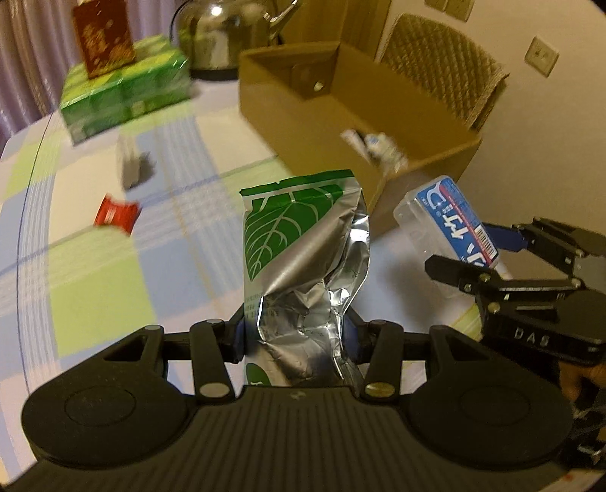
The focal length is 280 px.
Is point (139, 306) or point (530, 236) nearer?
point (530, 236)

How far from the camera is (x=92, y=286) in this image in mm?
277

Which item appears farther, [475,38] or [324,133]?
[475,38]

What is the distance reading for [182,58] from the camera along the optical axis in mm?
422

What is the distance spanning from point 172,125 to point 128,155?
155 mm

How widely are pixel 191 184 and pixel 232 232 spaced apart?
4.19 inches

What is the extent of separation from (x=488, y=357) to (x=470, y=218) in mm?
147

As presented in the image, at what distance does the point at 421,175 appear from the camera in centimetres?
27.4

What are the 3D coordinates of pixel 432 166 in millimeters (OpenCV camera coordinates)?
(144, -82, 273)

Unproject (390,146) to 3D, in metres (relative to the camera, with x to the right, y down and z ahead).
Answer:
(0.154, -0.161, 0.438)

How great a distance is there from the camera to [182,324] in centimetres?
27.4

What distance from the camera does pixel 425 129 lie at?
39.9 centimetres

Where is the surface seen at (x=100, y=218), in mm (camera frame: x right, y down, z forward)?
(-267, -33, 316)

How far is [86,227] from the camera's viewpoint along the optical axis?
318 mm

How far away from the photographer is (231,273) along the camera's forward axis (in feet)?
1.031

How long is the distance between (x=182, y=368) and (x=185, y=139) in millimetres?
357

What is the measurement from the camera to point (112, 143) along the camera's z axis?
41.0 cm

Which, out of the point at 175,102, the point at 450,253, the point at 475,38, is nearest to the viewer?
the point at 450,253

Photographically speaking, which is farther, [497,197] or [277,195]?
[497,197]

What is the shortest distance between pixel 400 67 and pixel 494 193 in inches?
20.38

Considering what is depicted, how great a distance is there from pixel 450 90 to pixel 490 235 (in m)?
0.723

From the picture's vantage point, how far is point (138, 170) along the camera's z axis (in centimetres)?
35.0

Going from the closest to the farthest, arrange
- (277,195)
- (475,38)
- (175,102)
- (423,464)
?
(423,464), (277,195), (175,102), (475,38)
